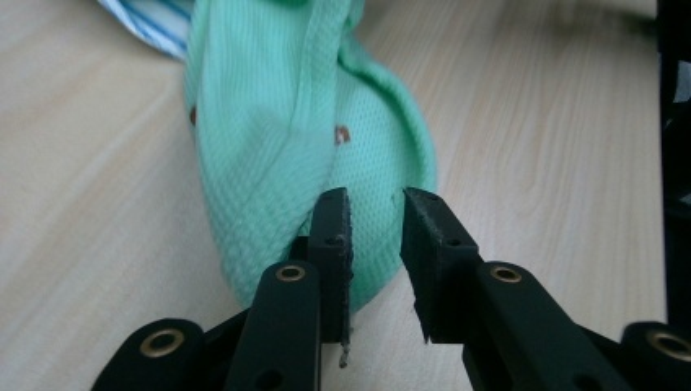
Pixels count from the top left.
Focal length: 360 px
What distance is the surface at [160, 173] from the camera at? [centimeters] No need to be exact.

13 cm.

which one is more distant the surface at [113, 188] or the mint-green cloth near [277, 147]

The surface at [113, 188].

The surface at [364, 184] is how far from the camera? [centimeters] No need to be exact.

13 cm.

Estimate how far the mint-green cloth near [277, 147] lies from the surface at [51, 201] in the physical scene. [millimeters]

84 mm.

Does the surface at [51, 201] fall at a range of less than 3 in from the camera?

No.

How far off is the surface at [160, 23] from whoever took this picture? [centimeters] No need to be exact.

15 cm.

